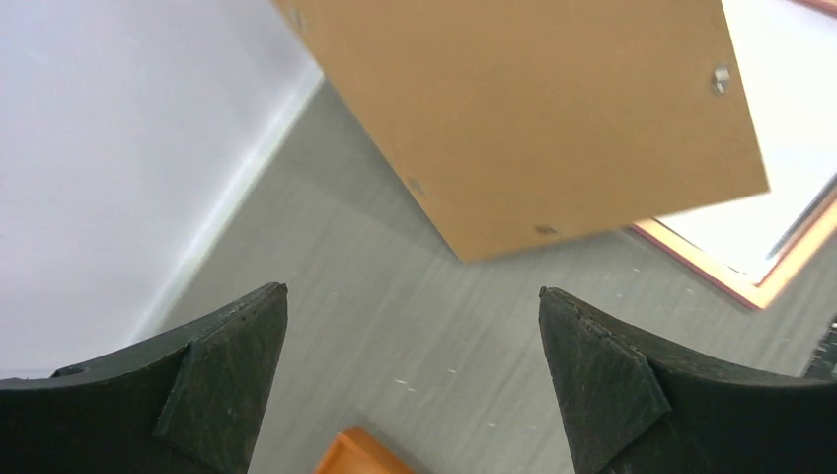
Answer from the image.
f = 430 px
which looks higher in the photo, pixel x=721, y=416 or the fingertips the fingertips
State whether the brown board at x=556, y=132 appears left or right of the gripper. right
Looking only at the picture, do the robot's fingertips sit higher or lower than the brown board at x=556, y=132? lower
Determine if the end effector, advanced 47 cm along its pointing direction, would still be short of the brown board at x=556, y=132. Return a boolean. false
